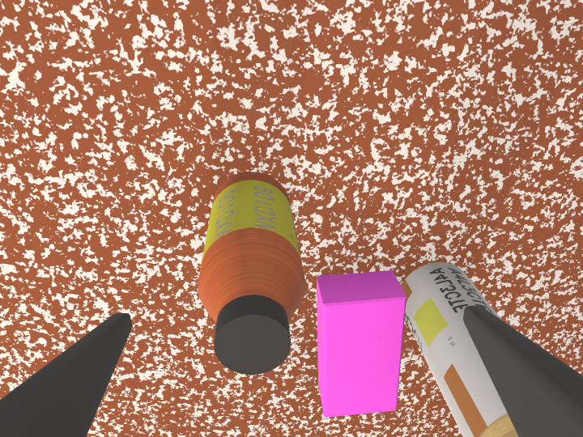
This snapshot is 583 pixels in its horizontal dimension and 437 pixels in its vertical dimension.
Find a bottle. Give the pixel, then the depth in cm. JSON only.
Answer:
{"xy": [251, 273], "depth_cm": 19.0}

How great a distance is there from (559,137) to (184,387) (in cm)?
32.3

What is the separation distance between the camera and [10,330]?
0.318m

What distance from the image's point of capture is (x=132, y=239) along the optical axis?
0.968 ft

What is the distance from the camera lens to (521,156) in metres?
0.293

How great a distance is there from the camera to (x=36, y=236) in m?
0.289

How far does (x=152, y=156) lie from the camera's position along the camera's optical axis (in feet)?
0.894

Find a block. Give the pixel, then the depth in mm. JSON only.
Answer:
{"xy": [359, 341], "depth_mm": 304}

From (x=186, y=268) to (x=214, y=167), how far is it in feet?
0.248

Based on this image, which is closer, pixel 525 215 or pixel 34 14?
pixel 34 14

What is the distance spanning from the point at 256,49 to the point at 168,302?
0.594 ft

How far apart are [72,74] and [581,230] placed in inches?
13.70

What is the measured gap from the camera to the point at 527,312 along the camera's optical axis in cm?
35.1

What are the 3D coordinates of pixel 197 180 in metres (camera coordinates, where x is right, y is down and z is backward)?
(-0.059, -0.024, -0.282)

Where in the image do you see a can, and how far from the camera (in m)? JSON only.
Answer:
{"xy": [454, 347], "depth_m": 0.251}

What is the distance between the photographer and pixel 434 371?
26.3 centimetres

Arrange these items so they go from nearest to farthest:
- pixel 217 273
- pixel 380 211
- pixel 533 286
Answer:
pixel 217 273 < pixel 380 211 < pixel 533 286

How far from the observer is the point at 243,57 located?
0.252 meters

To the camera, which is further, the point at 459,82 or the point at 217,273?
the point at 459,82

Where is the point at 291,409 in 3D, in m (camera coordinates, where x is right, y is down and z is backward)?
(0.000, 0.159, -0.375)
